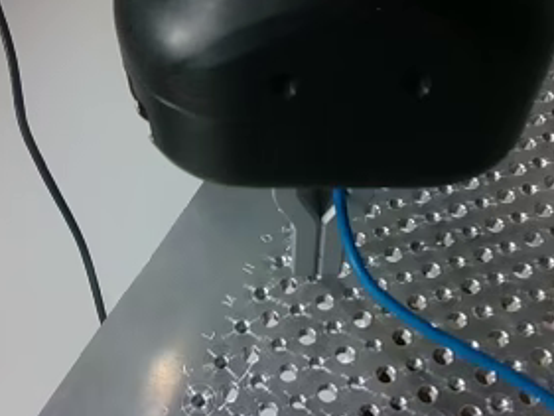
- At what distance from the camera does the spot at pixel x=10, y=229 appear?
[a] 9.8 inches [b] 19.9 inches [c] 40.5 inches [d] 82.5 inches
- c
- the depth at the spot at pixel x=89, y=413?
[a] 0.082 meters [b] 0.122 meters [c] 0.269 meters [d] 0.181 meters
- c
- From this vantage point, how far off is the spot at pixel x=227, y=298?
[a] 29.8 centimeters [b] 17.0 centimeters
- a
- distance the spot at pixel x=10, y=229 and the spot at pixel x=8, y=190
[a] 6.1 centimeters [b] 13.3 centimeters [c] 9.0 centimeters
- c
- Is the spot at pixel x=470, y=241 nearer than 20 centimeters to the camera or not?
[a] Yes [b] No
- b
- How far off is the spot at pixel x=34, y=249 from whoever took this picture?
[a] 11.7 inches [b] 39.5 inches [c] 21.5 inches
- b
